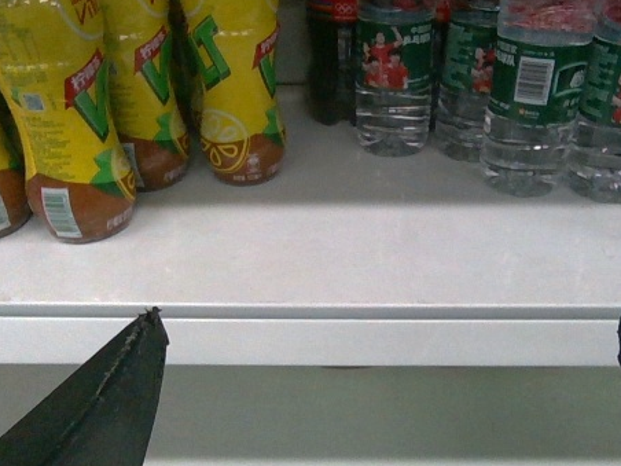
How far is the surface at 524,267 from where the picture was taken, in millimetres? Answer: roughly 347 mm
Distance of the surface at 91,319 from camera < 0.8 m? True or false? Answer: true
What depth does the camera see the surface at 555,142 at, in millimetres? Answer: roughly 392 mm
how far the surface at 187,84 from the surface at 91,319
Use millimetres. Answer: roughly 195 mm
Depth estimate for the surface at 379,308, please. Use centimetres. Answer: roughly 32.1 cm
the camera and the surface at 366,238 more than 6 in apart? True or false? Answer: true
